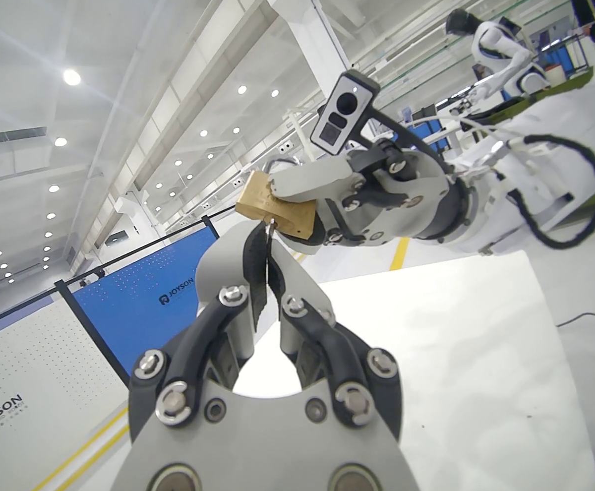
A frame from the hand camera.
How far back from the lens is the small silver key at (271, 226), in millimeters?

around 135mm

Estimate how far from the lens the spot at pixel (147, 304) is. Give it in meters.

around 1.954m

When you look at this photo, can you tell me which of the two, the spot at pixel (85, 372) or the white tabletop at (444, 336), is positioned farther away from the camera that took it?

the spot at pixel (85, 372)

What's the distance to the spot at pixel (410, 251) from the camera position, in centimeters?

around 224.1cm

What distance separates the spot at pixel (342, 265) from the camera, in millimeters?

around 2623mm

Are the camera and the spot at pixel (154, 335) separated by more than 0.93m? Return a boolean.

true

